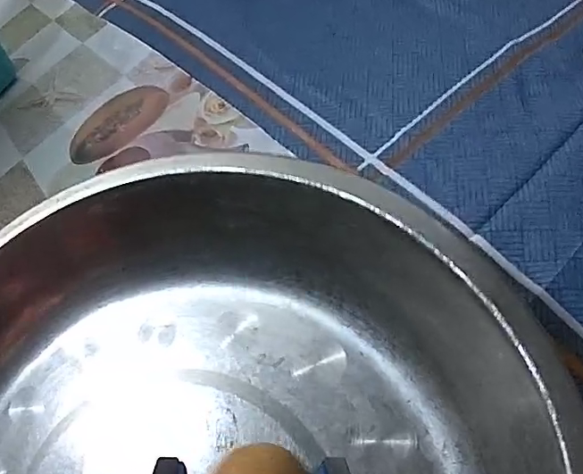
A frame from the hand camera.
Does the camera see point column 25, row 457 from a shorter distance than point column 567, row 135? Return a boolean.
true
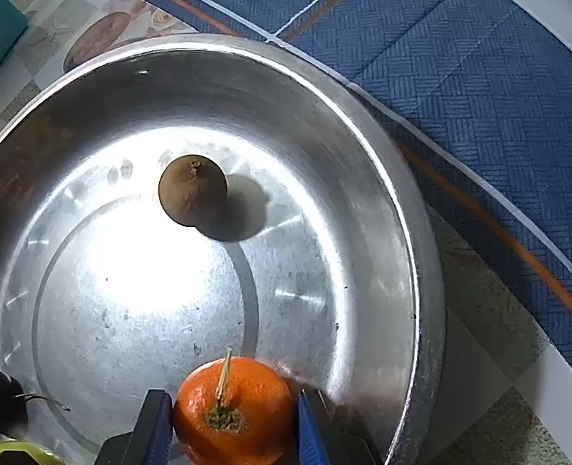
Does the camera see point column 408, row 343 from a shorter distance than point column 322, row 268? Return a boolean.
true
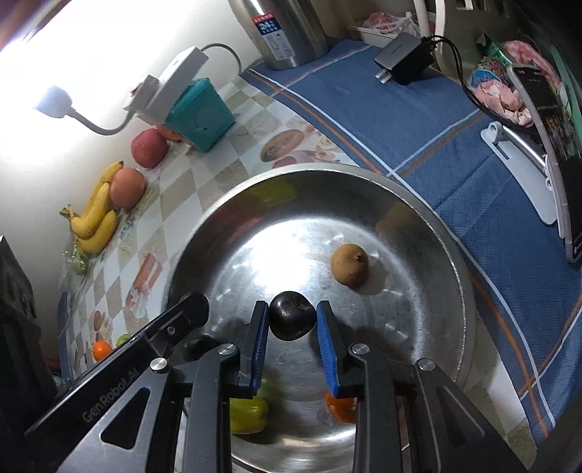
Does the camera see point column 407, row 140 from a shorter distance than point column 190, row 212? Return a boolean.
true
